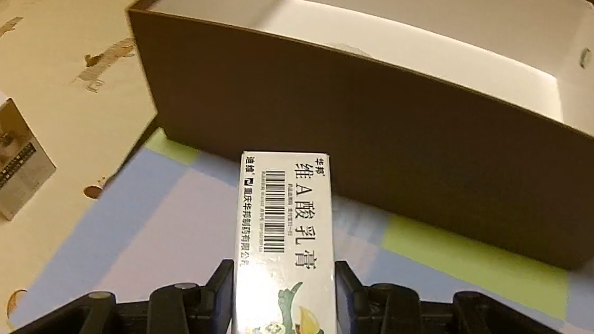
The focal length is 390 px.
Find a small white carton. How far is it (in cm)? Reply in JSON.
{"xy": [285, 299], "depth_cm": 13.1}
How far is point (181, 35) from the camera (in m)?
0.21
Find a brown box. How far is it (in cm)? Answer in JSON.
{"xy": [472, 92], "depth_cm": 16.3}
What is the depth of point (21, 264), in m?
0.52
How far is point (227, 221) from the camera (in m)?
0.26
